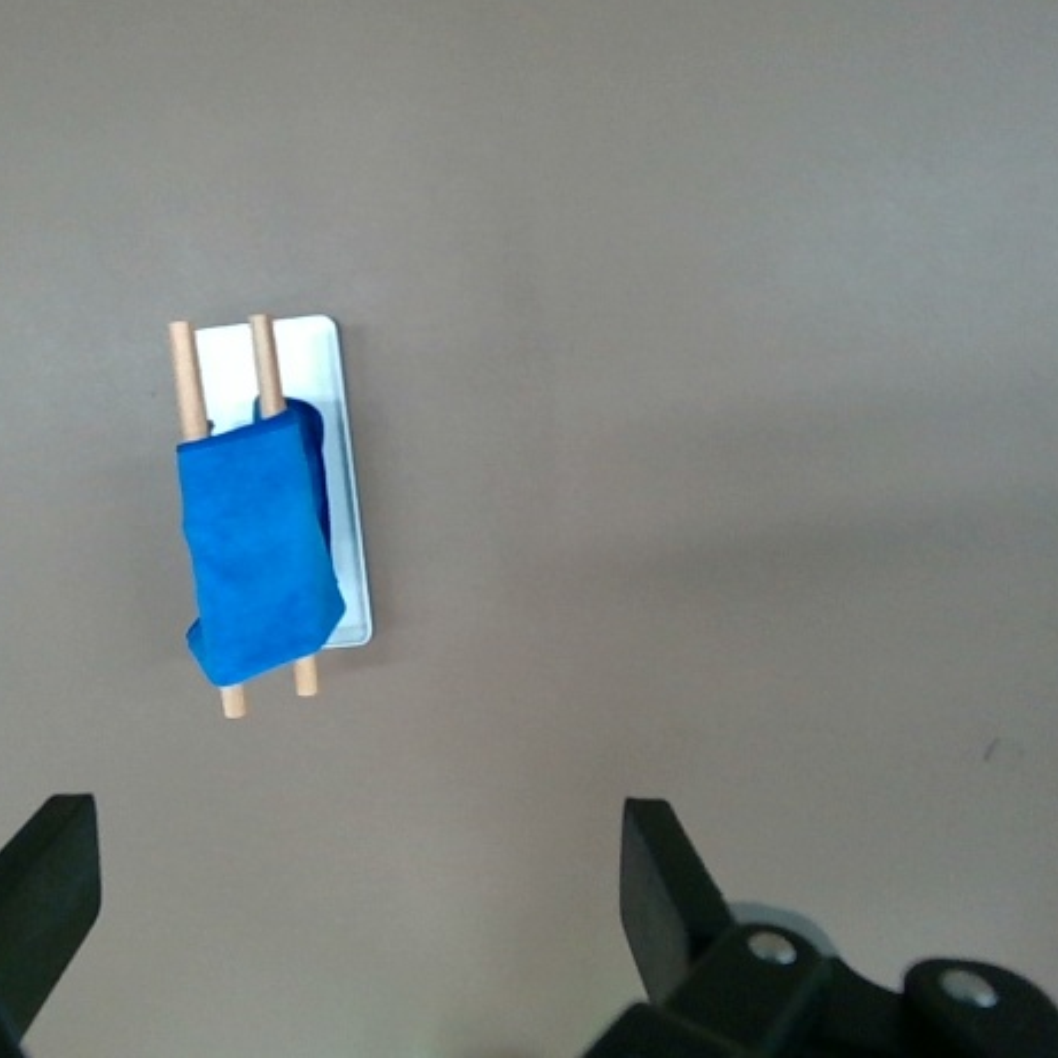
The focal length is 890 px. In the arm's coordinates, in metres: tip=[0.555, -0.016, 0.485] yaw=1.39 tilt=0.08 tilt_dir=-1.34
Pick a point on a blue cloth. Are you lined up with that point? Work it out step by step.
Blue cloth: pixel (253, 485)
Spot straight below the gripper: (453, 520)
Offset right in the image ~ -0.114 m
Offset up in the image ~ 0.038 m
Image right, in the arm's axes = (cos(yaw), sin(yaw)) = (cos(1.39), sin(1.39)) = (0.180, 0.984)
Image up, in the arm's axes = (-sin(yaw), cos(yaw)) = (-0.984, 0.180)
Move = offset right * image right + offset up * image up = -0.114 * (0.180, 0.984) + 0.038 * (-0.984, 0.180) = (-0.058, -0.105) m
New position = tip + move = (0.555, -0.016) + (-0.058, -0.105) = (0.497, -0.121) m
Distance to move = sqrt((-0.058)**2 + (-0.105)**2) = 0.120 m
Lined up (within 0.02 m)? 0.120 >= 0.02, so no
